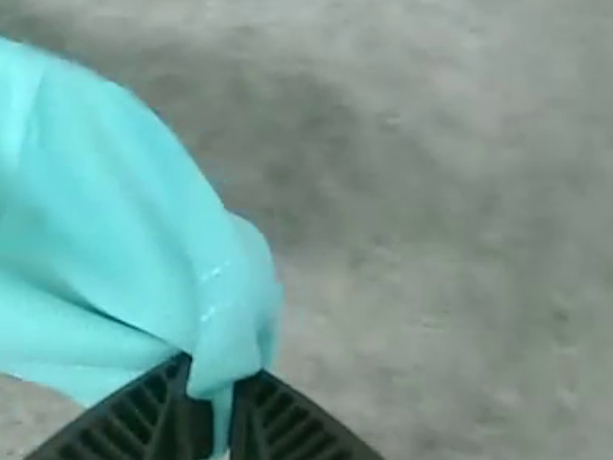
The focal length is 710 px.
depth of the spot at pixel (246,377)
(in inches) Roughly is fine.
5

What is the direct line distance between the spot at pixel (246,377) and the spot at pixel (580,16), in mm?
195

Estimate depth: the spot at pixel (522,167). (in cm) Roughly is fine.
26

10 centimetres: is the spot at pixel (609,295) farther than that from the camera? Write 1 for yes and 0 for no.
1

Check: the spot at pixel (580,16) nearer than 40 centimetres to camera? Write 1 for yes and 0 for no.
1

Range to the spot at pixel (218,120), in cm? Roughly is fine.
24

